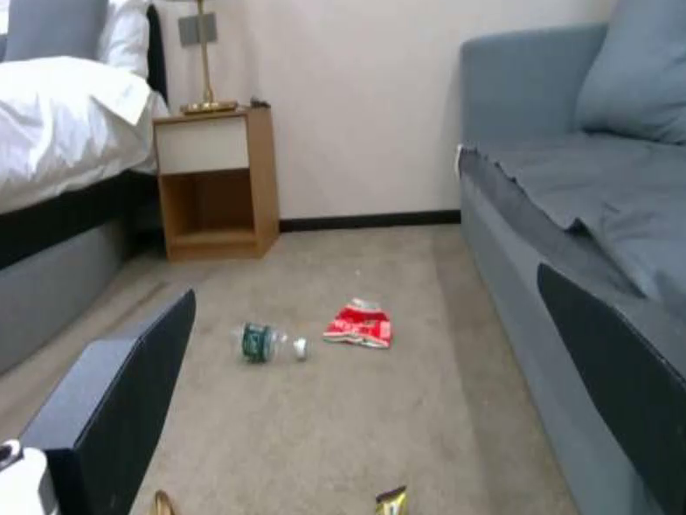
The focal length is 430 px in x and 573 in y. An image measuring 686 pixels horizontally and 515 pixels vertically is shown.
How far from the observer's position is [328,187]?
1.930 m

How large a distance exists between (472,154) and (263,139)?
0.902 metres

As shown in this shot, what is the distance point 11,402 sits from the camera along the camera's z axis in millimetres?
934

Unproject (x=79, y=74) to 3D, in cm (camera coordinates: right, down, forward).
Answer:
(-85.6, -44.6, 135.6)

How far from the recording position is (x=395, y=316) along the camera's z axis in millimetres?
1160

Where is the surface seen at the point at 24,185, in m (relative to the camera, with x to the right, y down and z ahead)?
(-0.798, -0.135, 1.045)

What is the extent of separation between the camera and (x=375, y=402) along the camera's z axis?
843 millimetres

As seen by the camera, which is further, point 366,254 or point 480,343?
point 366,254

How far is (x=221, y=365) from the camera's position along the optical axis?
1.011 m

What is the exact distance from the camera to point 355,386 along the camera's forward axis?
0.894 m

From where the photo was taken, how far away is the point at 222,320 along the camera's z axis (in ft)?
4.006

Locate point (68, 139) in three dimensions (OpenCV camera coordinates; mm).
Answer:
(-791, -256, 1206)

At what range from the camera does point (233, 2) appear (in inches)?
71.49

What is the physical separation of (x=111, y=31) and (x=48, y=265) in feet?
2.824

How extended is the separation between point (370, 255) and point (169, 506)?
1.125 m

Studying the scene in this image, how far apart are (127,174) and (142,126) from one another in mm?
171

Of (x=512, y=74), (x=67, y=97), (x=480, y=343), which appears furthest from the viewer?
(x=512, y=74)

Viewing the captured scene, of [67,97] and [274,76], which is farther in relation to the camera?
[274,76]

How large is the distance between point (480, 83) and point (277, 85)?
2.780 ft

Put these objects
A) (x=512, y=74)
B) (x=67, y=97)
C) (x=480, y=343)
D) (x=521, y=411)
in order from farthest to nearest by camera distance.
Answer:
(x=512, y=74), (x=67, y=97), (x=480, y=343), (x=521, y=411)

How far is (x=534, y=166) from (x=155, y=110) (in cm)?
151.4

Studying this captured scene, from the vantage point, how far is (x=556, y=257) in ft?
1.923
